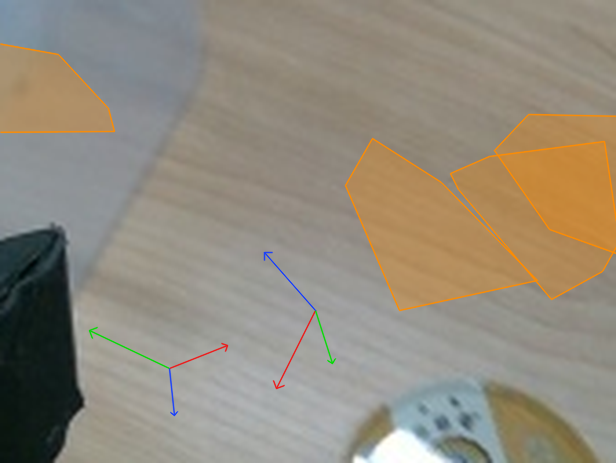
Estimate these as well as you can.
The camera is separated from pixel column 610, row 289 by 24 cm.
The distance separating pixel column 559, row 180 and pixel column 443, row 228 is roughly 4 cm.
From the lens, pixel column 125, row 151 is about 26 cm away.
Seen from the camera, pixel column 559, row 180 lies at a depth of 25 cm.
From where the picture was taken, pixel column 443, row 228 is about 25 cm away.
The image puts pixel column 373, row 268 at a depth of 24 cm.
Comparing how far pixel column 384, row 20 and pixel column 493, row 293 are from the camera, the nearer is pixel column 493, row 293.
